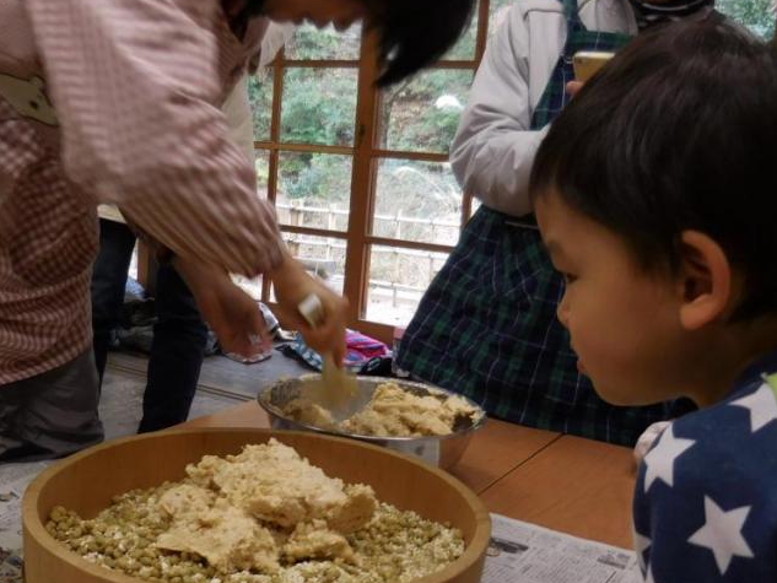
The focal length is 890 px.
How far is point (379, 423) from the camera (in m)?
1.108
